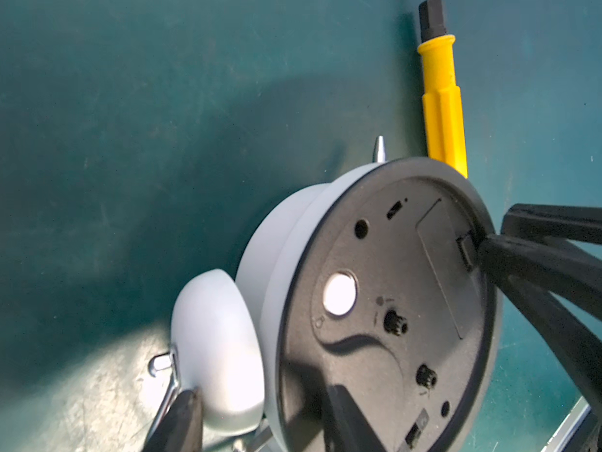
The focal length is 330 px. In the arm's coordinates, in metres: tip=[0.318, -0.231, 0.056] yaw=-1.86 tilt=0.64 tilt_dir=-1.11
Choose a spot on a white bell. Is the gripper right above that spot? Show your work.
White bell: at (218, 344)
Spot straight below the gripper: (265, 388)
Error right in the picture ≈ -0.013 m
Error up in the picture ≈ 0.014 m
Picture right, in the arm's axes = (cos(yaw), sin(yaw)) = (cos(-1.86), sin(-1.86)) = (-0.285, -0.958)
Picture up, in the arm's axes = (-sin(yaw), cos(yaw)) = (0.958, -0.285)
Move = error right × picture right + error up × picture up = -0.013 × (-0.285, -0.958) + 0.014 × (0.958, -0.285) = (0.017, 0.008) m
New position = tip + move = (0.318, -0.231) + (0.017, 0.008) = (0.335, -0.223) m
Distance to move = √(0.017² + 0.008²) = 0.019 m
Lined up (within 0.02 m)? 0.019 < 0.02, so yes
